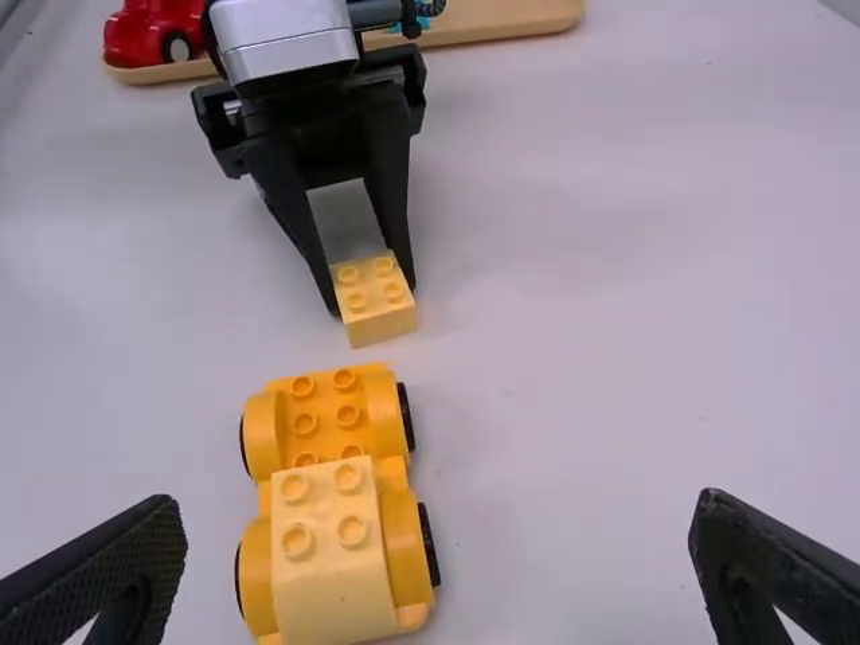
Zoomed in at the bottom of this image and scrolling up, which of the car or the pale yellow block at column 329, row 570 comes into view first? the pale yellow block
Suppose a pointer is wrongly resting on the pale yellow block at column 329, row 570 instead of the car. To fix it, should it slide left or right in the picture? left
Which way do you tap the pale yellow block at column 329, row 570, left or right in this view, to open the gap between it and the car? right
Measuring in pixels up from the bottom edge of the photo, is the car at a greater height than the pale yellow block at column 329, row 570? yes
